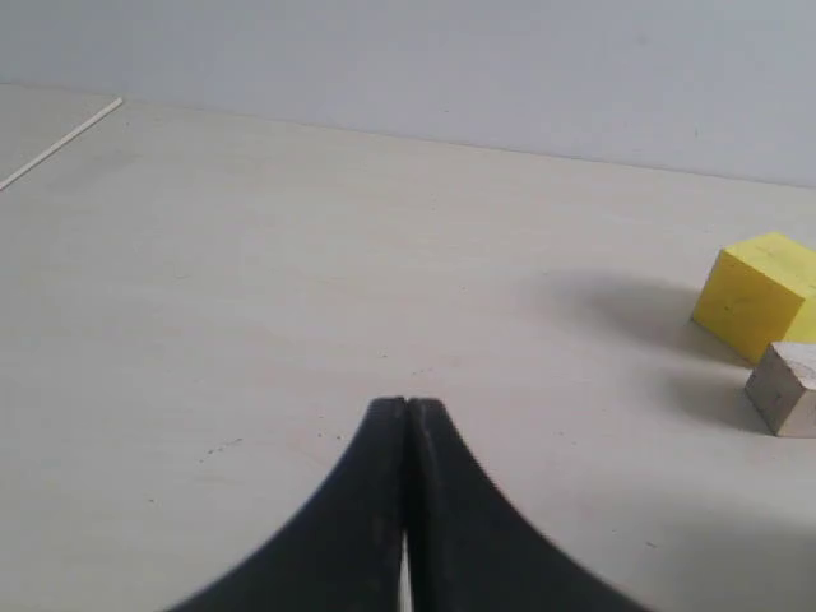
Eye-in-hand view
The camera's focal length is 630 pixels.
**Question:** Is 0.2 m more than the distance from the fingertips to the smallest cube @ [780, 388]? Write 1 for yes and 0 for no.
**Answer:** 0

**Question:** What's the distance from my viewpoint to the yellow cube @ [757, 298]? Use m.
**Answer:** Roughly 0.399 m.

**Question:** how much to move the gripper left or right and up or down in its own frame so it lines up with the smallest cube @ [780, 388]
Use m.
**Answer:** Right: 0.211 m, then down: 0.113 m.

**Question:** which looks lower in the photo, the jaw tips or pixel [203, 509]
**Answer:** Pixel [203, 509].

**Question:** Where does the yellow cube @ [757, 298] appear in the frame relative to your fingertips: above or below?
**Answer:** Above.

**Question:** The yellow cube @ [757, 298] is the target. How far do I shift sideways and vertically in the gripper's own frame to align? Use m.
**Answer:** Right: 0.220 m, then down: 0.081 m.

